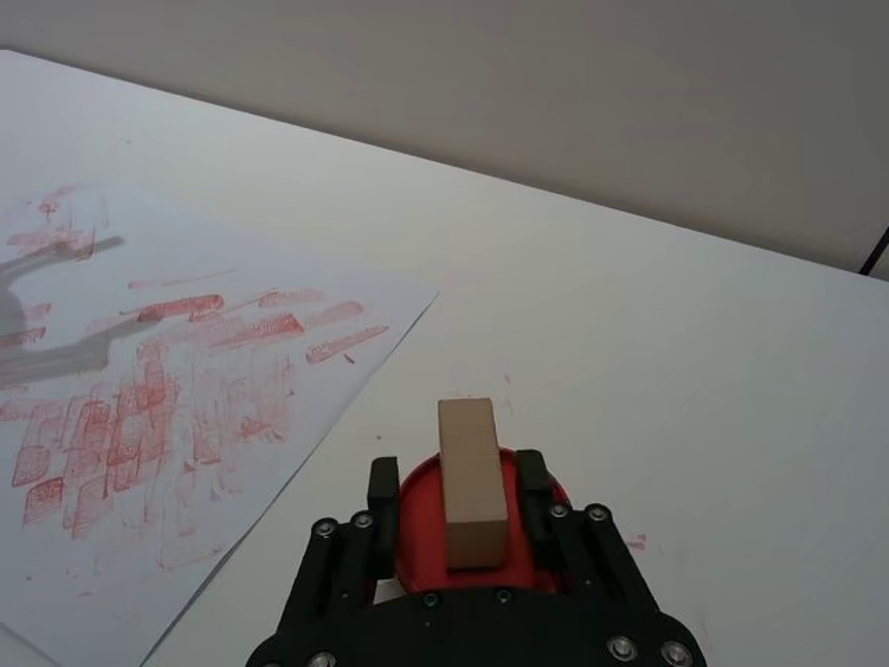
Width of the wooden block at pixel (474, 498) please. around 15 mm
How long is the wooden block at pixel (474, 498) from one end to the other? around 46 mm
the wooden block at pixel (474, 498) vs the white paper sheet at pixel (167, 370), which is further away the white paper sheet
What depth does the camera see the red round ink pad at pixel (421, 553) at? around 144 mm
